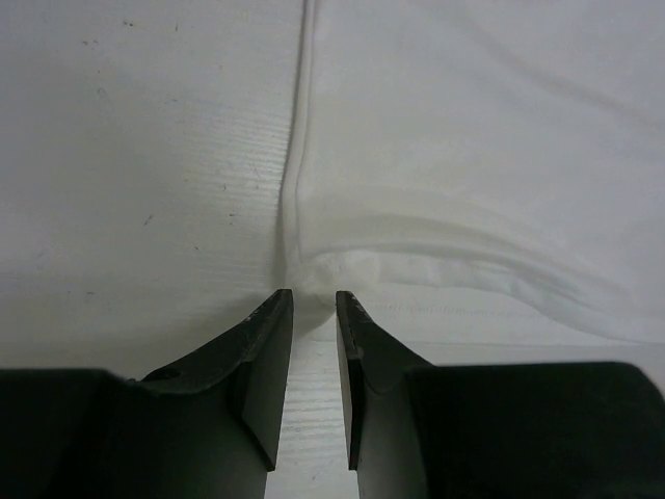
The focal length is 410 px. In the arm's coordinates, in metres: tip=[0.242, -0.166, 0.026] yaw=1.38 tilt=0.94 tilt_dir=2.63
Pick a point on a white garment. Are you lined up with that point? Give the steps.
White garment: pixel (479, 142)
Spot straight below the gripper: (295, 295)
Offset right in the image ~ 0.092 m
Offset up in the image ~ 0.071 m
Image right, in the arm's axes = (cos(yaw), sin(yaw)) = (cos(1.38), sin(1.38)) = (0.190, 0.982)
Image up, in the arm's axes = (-sin(yaw), cos(yaw)) = (-0.982, 0.190)
Move = offset right * image right + offset up * image up = 0.092 * (0.190, 0.982) + 0.071 * (-0.982, 0.190) = (-0.052, 0.104) m
Target = tip + move = (0.242, -0.166) + (-0.052, 0.104) = (0.190, -0.062) m
Length of the move = sqrt((-0.052)**2 + 0.104**2) = 0.116 m
Lined up (within 0.02 m)? 0.116 >= 0.02, so no
